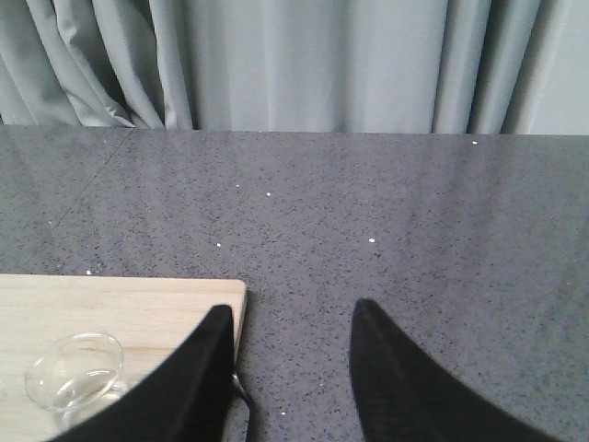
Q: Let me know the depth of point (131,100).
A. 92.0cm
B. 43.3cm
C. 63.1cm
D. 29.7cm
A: C
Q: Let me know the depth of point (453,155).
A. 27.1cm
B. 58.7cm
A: B
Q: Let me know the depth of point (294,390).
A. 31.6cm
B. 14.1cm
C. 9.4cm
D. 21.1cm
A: A
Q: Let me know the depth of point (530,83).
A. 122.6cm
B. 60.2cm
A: B
